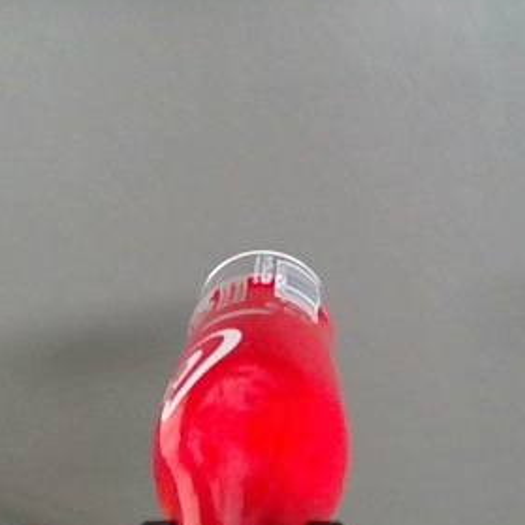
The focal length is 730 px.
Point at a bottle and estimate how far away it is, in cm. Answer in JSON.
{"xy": [245, 445], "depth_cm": 16.0}
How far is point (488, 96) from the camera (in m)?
0.52
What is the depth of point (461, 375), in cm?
57.0
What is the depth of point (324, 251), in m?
0.55
